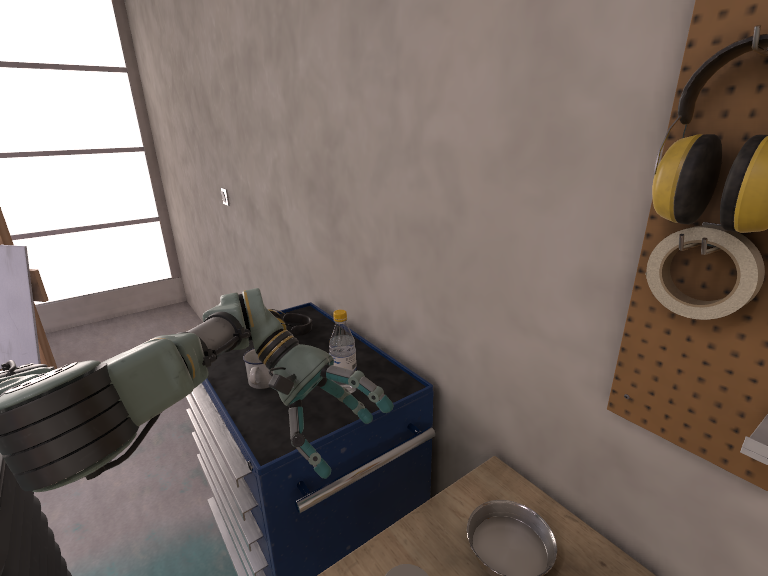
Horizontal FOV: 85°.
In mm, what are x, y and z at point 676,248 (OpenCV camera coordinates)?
(361, -49, 516)

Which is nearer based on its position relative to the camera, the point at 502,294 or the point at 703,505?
the point at 703,505

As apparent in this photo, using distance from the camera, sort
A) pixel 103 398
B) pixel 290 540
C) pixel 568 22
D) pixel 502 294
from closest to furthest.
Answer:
pixel 103 398
pixel 568 22
pixel 502 294
pixel 290 540

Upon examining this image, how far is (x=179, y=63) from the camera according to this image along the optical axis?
234.8 centimetres

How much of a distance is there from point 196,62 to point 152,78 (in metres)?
1.233

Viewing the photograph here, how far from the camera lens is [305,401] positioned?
1.024m

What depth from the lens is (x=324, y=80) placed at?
1181 millimetres

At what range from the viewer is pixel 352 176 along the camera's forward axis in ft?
3.868

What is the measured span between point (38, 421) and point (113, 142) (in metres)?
3.884

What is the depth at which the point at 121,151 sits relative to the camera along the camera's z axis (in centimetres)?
345.7

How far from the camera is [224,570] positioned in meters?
1.609

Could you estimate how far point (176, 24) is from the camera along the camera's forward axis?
222.0 cm

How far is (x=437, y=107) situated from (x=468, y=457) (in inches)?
32.44

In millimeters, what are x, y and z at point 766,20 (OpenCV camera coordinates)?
(396, -277, 433)

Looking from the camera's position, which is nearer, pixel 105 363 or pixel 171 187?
pixel 105 363

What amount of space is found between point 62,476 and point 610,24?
2.627 feet

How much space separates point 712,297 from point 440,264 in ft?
1.724

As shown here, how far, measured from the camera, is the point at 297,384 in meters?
0.573

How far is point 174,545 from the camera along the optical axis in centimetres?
170.8

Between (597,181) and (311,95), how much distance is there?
0.927m

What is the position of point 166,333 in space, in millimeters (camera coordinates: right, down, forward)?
(-1801, 377, 3461)

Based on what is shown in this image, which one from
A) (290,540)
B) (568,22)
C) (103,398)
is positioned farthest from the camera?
(290,540)

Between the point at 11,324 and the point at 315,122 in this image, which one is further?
the point at 11,324
